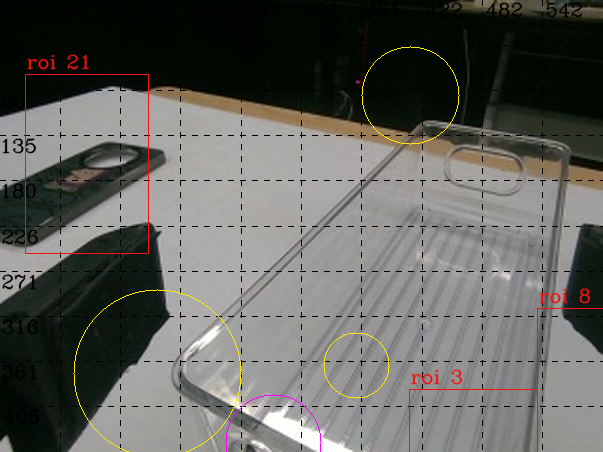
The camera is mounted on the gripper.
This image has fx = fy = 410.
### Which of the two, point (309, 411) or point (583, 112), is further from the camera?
point (583, 112)

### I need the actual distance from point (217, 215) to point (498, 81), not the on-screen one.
roughly 1.521 metres

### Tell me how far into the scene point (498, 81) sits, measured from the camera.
roughly 1.503 metres

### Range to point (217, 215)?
roughly 0.338 metres

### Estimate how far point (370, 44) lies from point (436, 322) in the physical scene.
roughly 2.015 metres

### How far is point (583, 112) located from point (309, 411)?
roughly 1.694 metres

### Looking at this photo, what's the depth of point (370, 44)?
roughly 1.989 metres

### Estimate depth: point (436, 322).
roughly 0.231 metres

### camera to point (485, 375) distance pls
roughly 0.200 metres

